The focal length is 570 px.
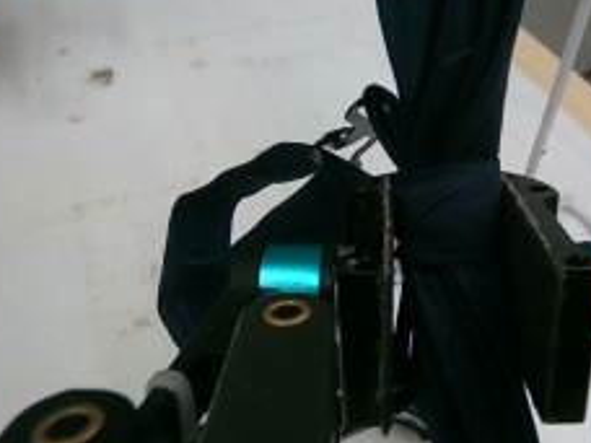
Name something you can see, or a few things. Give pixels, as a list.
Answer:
- tie [447,86]

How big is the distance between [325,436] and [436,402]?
4.9cm

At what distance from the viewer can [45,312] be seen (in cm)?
31.6

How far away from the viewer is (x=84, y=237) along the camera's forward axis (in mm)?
350

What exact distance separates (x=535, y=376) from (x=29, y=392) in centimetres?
26.3

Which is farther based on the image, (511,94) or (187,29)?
(187,29)

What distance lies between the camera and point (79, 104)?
0.439 meters

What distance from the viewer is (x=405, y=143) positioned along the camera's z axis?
0.336 ft

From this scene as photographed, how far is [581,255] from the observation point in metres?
0.072

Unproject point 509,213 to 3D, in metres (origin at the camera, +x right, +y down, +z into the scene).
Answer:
(0.037, -0.001, 0.093)

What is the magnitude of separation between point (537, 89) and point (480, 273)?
1.328 ft

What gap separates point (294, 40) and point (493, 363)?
17.88 inches

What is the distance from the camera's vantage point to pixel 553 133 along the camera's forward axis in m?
0.411

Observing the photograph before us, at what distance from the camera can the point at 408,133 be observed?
10.0 cm

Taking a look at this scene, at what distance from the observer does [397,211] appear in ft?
0.322

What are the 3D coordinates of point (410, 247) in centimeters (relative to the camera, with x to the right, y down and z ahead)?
(2.0, 0.5, 9.7)

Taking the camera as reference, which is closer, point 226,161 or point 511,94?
point 226,161

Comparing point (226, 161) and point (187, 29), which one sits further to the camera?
point (187, 29)
